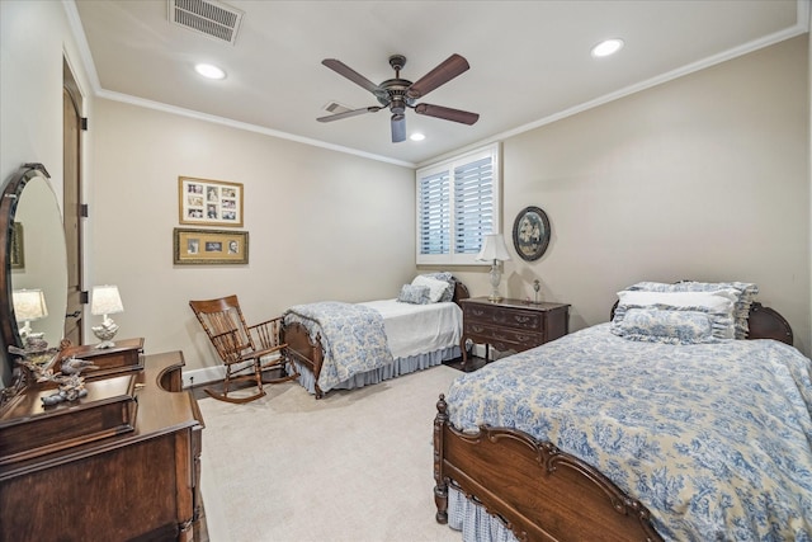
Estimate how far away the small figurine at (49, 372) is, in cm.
117.0
